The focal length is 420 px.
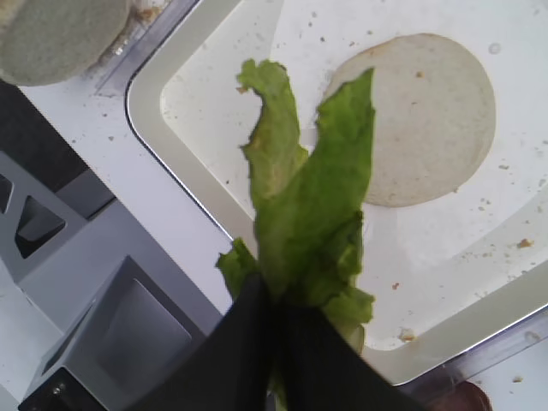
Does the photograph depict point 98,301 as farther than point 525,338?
Yes

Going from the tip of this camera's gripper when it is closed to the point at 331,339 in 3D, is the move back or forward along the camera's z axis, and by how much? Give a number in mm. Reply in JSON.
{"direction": "back", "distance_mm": 36}

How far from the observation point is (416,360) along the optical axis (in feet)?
0.881

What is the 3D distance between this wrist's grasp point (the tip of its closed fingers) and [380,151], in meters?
0.147

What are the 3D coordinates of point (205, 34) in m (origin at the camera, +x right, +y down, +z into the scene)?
(-0.043, -0.096, 0.255)

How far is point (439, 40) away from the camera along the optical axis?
22.0 centimetres

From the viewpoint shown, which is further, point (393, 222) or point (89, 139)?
point (89, 139)

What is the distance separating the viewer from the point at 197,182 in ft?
0.880

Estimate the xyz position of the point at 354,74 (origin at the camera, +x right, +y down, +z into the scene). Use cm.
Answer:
(4.4, -6.6, 23.2)

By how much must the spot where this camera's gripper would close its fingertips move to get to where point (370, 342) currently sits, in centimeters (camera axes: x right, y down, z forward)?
(6.5, 7.0, 16.8)

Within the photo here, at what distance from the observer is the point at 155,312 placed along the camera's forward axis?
48.3cm

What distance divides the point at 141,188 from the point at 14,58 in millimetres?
118

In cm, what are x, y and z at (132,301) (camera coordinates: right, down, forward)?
(-16.1, 12.2, 47.0)

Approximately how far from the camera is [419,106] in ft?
0.751

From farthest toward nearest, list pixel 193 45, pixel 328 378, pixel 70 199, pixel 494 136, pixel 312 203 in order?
pixel 70 199 > pixel 193 45 > pixel 494 136 > pixel 312 203 > pixel 328 378

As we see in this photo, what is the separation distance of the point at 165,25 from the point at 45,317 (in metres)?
0.372

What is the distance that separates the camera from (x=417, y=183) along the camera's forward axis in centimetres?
24.1

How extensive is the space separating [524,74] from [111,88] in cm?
24.8

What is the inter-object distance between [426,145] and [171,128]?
0.160m

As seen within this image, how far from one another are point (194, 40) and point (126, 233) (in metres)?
0.294

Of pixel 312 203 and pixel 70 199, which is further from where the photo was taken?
pixel 70 199

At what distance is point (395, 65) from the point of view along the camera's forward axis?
0.227 metres

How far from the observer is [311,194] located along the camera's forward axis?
0.100 meters

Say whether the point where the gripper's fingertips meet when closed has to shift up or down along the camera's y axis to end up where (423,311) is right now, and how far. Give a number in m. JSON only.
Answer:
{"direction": "down", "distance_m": 0.044}

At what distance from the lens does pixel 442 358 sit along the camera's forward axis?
0.258 metres

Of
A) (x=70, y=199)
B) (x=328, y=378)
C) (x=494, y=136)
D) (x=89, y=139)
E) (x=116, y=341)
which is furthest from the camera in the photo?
(x=70, y=199)

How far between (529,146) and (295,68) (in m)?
0.138
